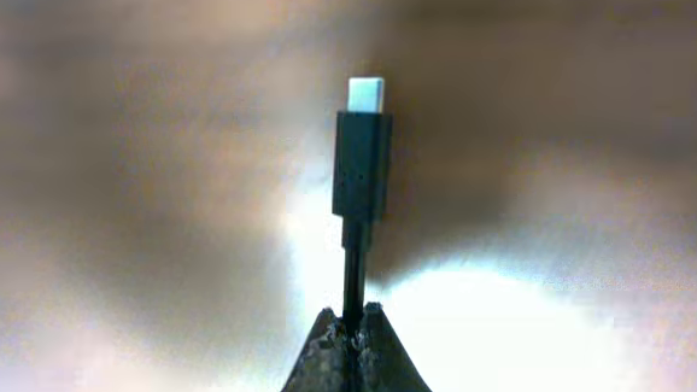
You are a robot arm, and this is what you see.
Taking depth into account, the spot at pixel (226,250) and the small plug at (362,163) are 55 millimetres apart.
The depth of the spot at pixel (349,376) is 69 millimetres.
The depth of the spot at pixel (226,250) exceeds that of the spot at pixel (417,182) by 21 millimetres.
